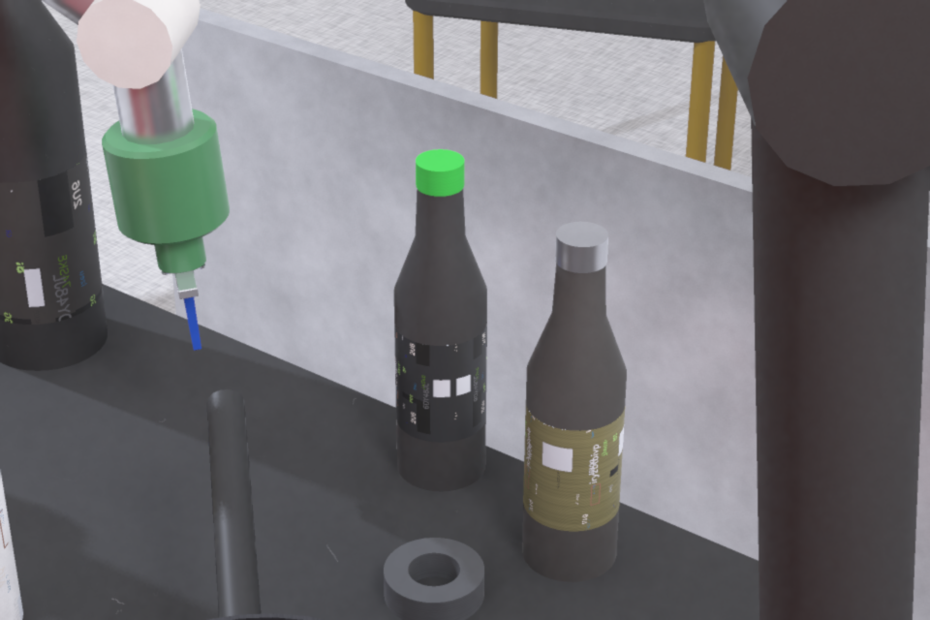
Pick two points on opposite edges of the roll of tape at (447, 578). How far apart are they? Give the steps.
Actual size ≈ 6.1 cm
Edge pixels: (384, 578), (483, 578)
Size in the image = 483 − 384 = 99 px
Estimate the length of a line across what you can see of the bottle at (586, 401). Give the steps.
Actual size ≈ 5.8 cm
Edge pixels: (526, 400), (624, 403)
Size in the image = √((624 − 526)² + (403 − 400)²) = 98 px
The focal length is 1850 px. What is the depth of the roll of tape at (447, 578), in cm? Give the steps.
Depth = focal length × actual size ÷ size in the image = 1850 × 6.1 ÷ 99 = 114.0 cm
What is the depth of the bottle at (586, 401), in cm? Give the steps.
Depth = focal length × actual size ÷ size in the image = 1850 × 5.8 ÷ 98 = 109.5 cm
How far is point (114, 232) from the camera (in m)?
2.838
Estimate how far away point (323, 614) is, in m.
1.123
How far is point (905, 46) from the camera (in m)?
0.478
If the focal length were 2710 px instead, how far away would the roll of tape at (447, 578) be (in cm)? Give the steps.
Depth = focal length × actual size ÷ size in the image = 2710 × 6.1 ÷ 99 = 167.0 cm
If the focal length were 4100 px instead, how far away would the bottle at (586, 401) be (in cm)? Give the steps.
Depth = focal length × actual size ÷ size in the image = 4100 × 5.8 ÷ 98 = 242.7 cm
